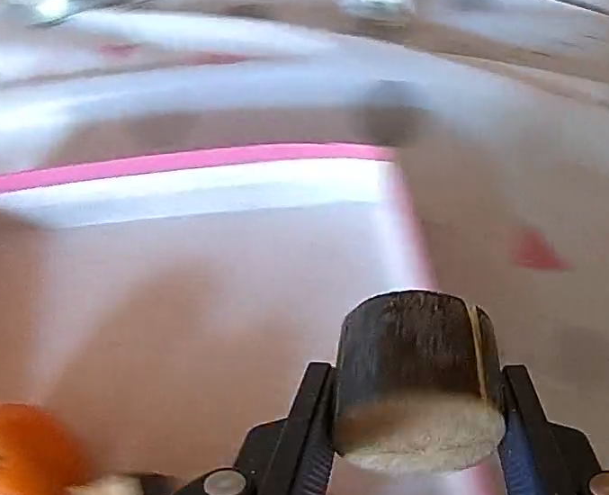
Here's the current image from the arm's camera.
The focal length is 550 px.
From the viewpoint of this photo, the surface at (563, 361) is 19 centimeters away.
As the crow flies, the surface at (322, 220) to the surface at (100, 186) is 9 centimeters.
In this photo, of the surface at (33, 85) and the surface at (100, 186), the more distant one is the surface at (33, 85).
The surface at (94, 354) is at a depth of 19 centimeters.
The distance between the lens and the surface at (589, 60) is 29 centimeters.
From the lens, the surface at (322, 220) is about 22 centimeters away.
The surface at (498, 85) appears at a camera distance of 24 centimeters.
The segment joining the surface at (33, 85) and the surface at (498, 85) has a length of 23 centimeters.
